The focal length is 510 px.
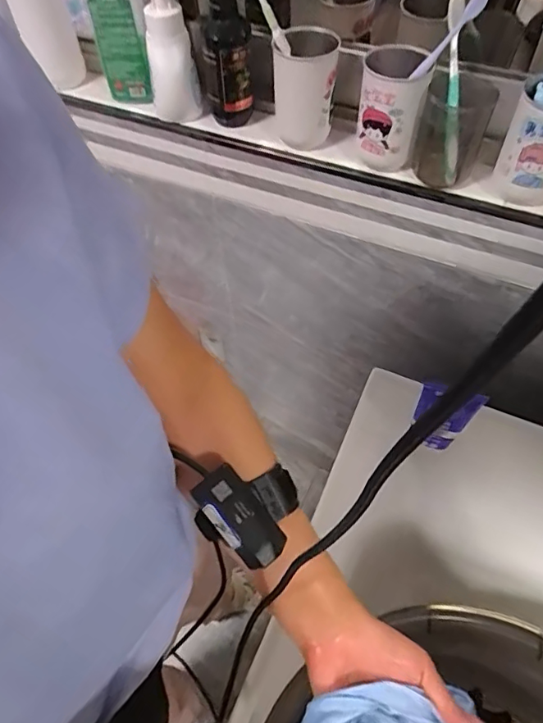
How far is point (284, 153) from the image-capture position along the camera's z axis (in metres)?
0.69

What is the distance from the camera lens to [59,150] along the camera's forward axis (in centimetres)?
23.6

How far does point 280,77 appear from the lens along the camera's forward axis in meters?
0.62

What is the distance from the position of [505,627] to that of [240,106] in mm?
669

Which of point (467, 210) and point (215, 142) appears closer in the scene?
point (467, 210)

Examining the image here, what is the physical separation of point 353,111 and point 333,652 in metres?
0.64

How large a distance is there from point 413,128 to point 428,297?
0.25m

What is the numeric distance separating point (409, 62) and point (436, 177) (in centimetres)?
13.5

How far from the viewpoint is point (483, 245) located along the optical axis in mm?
647

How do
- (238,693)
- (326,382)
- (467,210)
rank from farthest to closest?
(326,382) > (467,210) > (238,693)

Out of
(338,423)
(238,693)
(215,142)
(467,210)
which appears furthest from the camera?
(338,423)

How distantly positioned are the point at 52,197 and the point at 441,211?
20.43 inches

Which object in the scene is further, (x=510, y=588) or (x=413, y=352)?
(x=413, y=352)

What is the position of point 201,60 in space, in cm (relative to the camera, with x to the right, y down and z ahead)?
(-9.2, -39.5, 66.7)

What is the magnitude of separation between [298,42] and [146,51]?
0.21 meters

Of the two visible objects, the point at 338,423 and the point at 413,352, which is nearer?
the point at 413,352

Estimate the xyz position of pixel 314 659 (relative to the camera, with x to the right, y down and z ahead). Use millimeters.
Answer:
(32, 220, 376)

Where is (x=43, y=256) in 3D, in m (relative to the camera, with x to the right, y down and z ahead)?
(-0.105, -0.048, 0.234)

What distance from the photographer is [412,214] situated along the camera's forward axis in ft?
2.14

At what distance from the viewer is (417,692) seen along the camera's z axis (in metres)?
0.35

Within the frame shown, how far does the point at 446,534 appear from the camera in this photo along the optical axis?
58.4cm

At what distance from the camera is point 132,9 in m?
0.65

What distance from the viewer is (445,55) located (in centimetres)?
57.6
